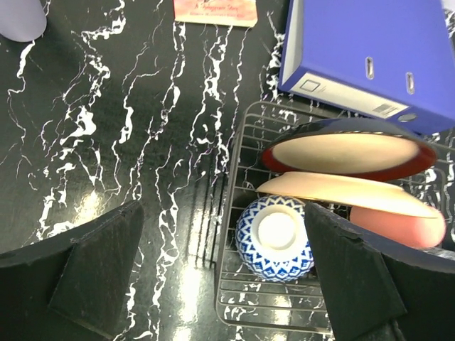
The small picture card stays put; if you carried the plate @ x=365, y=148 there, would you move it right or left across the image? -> Left
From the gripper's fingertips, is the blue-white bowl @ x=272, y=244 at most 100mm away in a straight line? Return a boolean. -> False
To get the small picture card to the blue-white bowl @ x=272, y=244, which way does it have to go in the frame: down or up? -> Down
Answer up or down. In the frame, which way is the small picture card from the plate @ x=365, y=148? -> Up
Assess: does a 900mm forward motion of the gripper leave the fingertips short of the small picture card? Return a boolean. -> False
